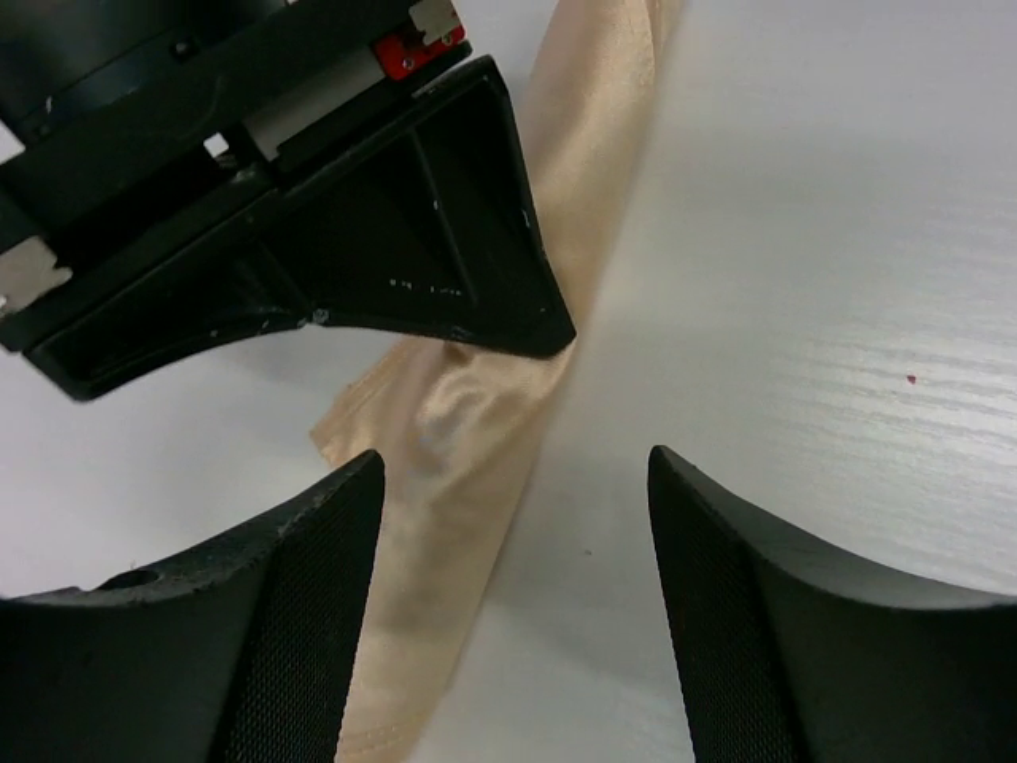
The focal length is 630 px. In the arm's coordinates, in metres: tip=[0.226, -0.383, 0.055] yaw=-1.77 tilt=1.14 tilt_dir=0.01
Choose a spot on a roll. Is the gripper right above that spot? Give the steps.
Roll: at (461, 429)
Where the gripper would land: (570, 473)
Offset right in the picture ≈ -0.022 m
Offset up in the picture ≈ 0.011 m
Picture right, in the arm's axes = (cos(yaw), sin(yaw)) = (cos(-1.77), sin(-1.77)) = (-0.198, -0.980)
Picture up, in the arm's axes = (-sin(yaw), cos(yaw)) = (0.980, -0.198)
Move = offset right × picture right + offset up × picture up = -0.022 × (-0.198, -0.980) + 0.011 × (0.980, -0.198) = (0.015, 0.019) m
New position = tip + move = (0.226, -0.383) + (0.015, 0.019) = (0.241, -0.364) m
Distance to move = √(0.015² + 0.019²) = 0.024 m
Lined up (within 0.02 m)? 0.024 ≥ 0.02, so no
